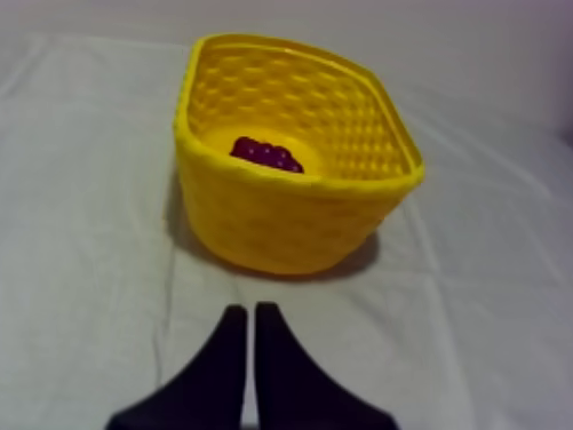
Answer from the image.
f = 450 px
Operator: How much deeper does the surface at (125, 52) sit in the image than the basket at (295, 217)?
Robot: around 280 mm
Operator: camera distance: the surface at (349, 289) less than the surface at (341, 34)? (yes/no)
Robot: yes
Operator: What depth does the camera see the surface at (156, 252) at?
Robot: around 331 mm
Operator: The surface at (176, 267) closer than the surface at (64, 38)? (yes/no)
Robot: yes
Operator: Depth reading at the surface at (313, 294)?
Robot: around 340 mm
